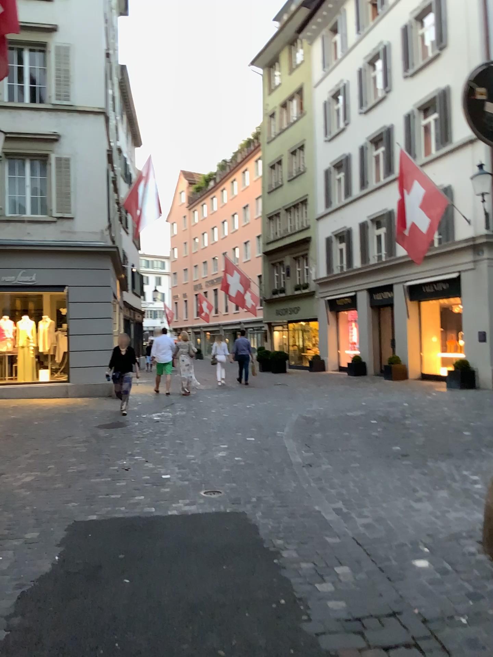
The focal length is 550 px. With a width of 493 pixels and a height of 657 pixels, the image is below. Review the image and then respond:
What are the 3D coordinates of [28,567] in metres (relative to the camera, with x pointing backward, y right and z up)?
(-3.22, -1.28, -1.45)

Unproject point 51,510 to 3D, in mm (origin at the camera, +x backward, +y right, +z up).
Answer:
(-4250, -1512, -1476)

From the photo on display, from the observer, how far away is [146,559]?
130 inches

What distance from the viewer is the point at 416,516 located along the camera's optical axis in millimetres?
3926

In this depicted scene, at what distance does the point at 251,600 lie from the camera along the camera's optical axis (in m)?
2.79

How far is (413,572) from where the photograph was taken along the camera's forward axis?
10.1 ft

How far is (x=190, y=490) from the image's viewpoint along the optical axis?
481 cm

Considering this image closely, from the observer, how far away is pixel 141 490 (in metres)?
4.82

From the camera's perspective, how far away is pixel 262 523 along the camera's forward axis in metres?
3.96

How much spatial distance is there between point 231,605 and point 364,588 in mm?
729

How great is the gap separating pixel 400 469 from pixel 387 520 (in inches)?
45.0

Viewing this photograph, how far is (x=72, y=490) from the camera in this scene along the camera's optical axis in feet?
15.7

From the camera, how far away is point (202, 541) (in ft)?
11.8

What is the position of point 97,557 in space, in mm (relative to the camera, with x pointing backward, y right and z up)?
(-3354, -909, -1449)
